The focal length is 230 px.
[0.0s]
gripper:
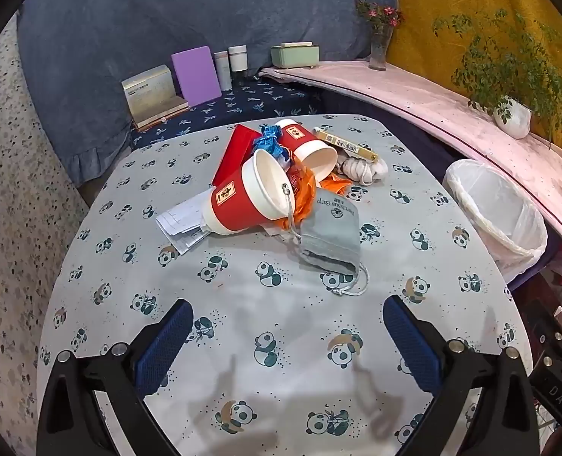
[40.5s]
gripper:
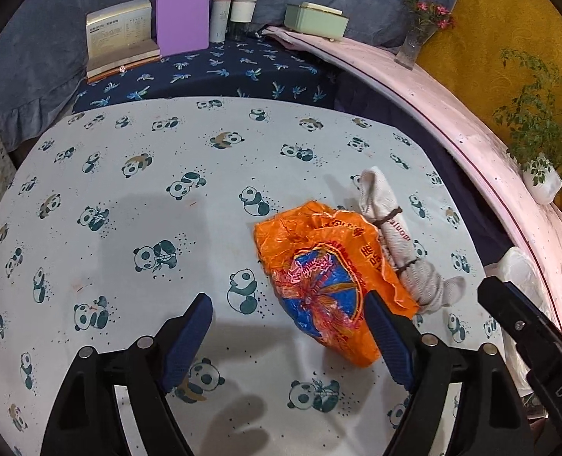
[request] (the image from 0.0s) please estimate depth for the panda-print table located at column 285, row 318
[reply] about 21.0 centimeters
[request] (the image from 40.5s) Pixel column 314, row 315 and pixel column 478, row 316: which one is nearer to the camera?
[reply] pixel column 314, row 315
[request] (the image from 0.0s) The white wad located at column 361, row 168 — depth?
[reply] about 31.3 centimeters
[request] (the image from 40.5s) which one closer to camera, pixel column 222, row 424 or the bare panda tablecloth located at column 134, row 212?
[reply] pixel column 222, row 424
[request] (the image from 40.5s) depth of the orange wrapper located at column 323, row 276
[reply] about 15.8 centimeters
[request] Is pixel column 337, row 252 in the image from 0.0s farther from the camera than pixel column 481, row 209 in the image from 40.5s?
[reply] nope
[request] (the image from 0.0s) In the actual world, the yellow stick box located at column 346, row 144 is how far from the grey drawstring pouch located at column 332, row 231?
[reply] about 13.5 centimeters
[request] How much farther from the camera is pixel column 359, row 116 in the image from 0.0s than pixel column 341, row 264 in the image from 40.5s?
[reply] 36.4 centimeters
